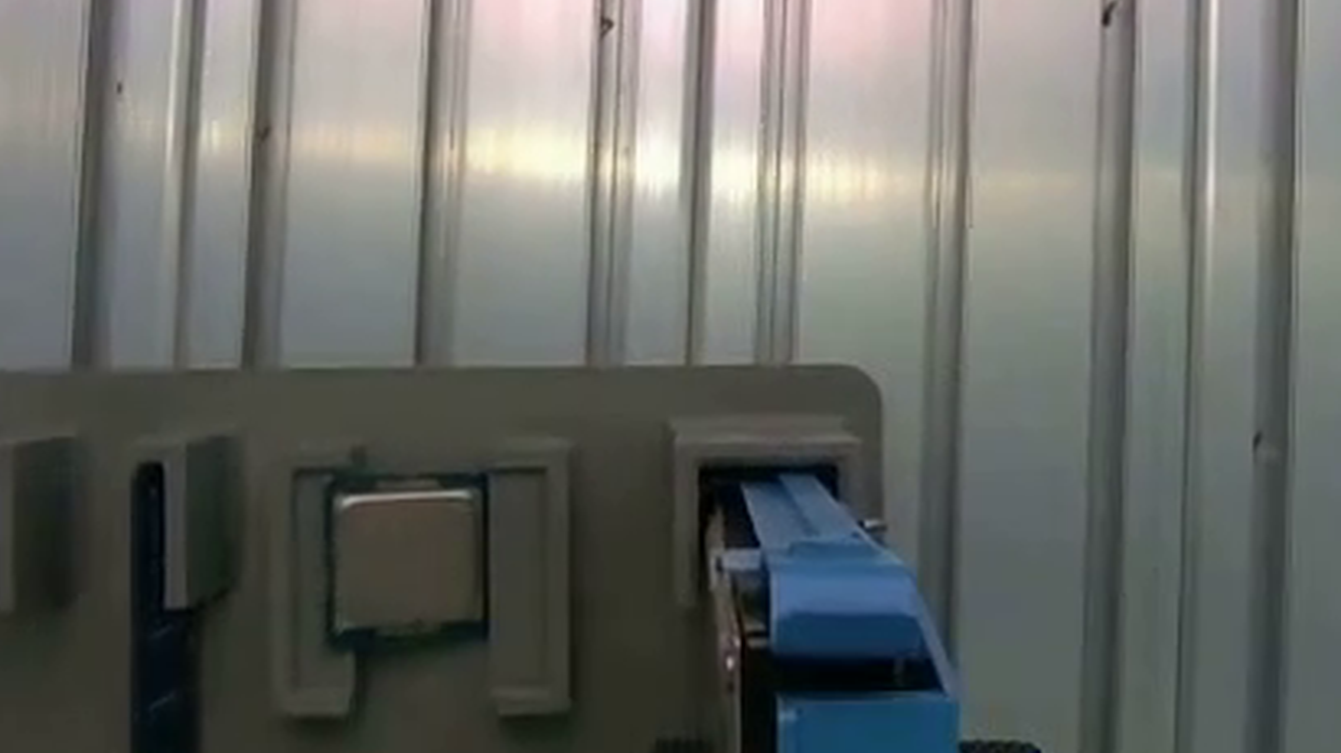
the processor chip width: 32 mm.
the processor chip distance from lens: 283 mm.
